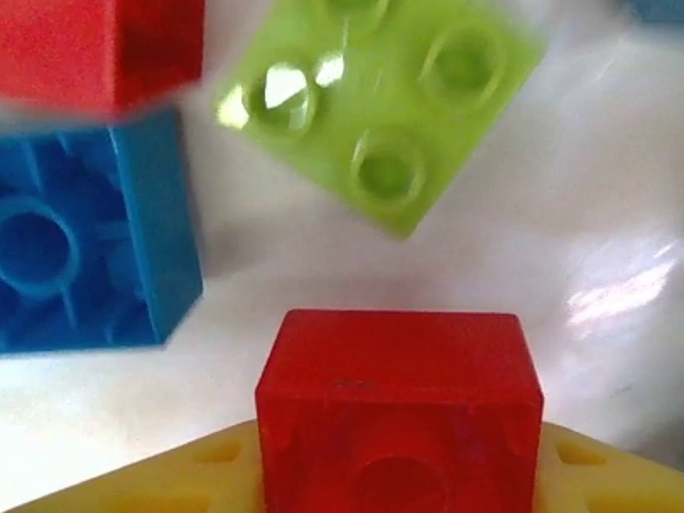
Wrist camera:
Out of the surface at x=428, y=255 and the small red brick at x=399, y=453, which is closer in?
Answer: The closer one is the small red brick at x=399, y=453.
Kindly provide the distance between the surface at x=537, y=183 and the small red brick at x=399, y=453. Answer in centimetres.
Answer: About 5.1 centimetres.
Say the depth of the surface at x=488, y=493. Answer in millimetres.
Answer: Somewhere near 78 millimetres.
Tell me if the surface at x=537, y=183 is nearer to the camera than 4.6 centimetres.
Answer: No.
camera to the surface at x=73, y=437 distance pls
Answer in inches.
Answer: Looks like 5.2 inches.
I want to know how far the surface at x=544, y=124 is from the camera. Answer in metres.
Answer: 0.101 metres.
